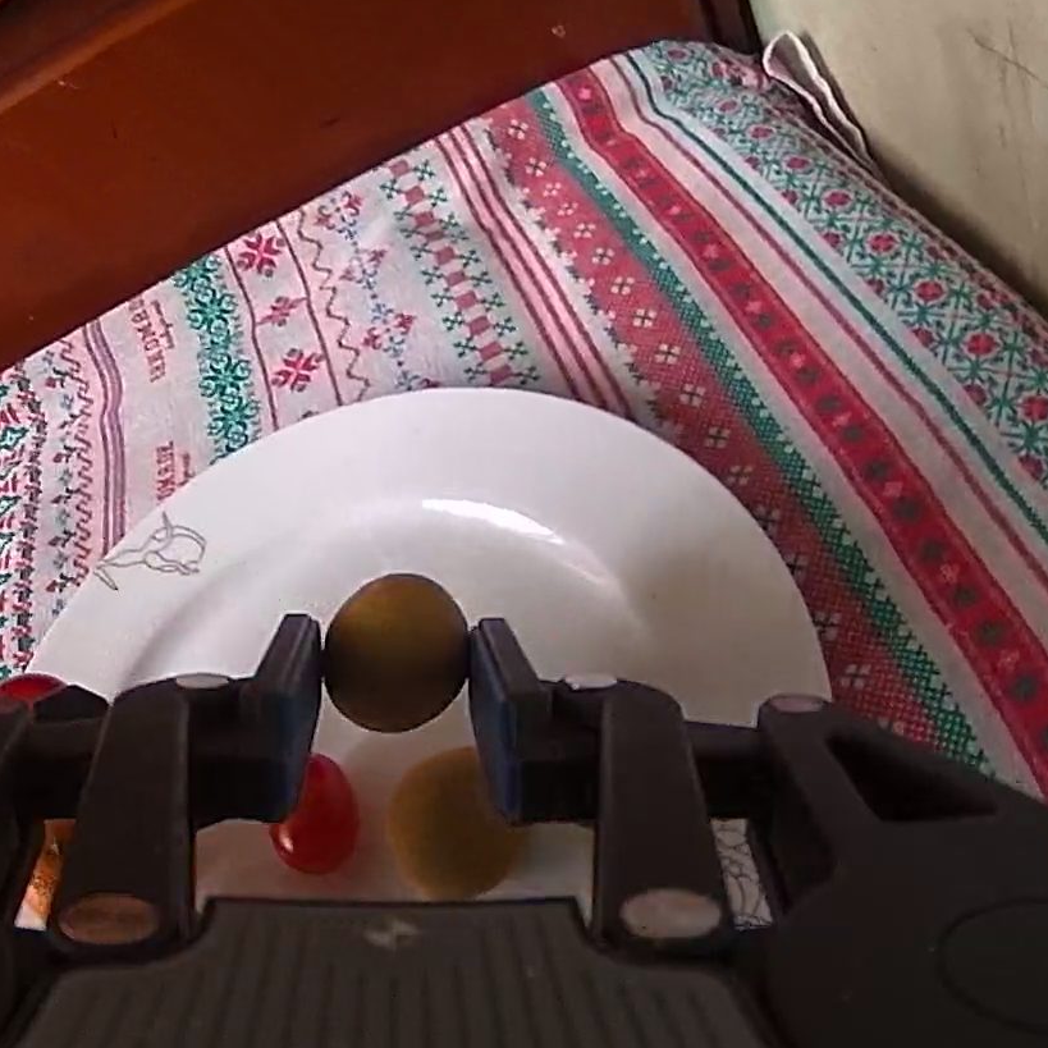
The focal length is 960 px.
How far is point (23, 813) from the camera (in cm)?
8.1
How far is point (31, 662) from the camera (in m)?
0.247
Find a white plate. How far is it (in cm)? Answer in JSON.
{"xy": [562, 522], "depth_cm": 21.2}
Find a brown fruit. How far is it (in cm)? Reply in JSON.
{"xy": [398, 637], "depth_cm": 13.9}
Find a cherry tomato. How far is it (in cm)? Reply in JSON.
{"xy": [320, 833], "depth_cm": 17.8}
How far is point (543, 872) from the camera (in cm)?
16.5
